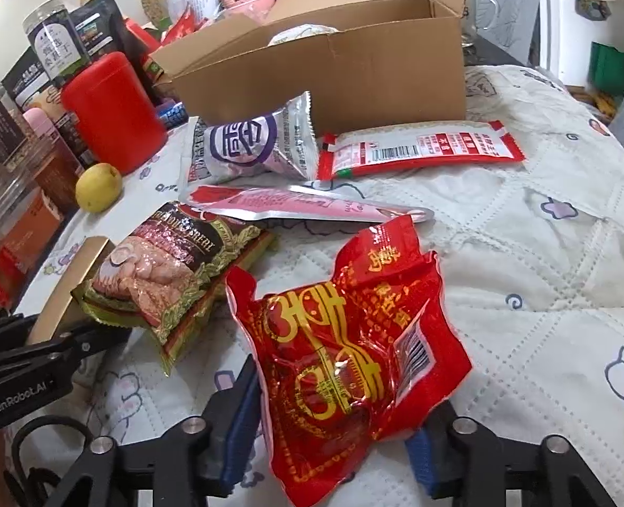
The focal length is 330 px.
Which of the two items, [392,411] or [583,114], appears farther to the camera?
[583,114]

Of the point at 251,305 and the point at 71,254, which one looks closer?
the point at 251,305

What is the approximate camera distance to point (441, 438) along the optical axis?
72 mm

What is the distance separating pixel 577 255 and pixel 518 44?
1.763 ft

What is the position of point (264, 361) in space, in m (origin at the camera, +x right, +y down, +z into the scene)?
(-0.017, 0.037, 0.108)

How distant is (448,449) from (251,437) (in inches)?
2.23

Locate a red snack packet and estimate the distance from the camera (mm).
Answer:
(347,353), 101 mm

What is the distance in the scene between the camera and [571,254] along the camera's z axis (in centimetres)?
11.8

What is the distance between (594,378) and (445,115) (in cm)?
19.8

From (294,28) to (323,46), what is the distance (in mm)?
162

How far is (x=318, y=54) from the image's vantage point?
0.631ft

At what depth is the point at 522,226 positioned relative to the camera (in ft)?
0.454

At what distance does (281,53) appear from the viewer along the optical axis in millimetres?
196

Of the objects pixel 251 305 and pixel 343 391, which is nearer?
pixel 343 391

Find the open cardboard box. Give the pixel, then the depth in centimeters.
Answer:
(336,68), 19.9 centimeters

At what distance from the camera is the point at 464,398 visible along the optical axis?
0.094m

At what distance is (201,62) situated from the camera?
26.9 centimetres

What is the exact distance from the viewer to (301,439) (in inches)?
3.77

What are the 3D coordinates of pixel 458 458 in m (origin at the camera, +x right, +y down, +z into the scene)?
(0.037, 0.052, 0.064)
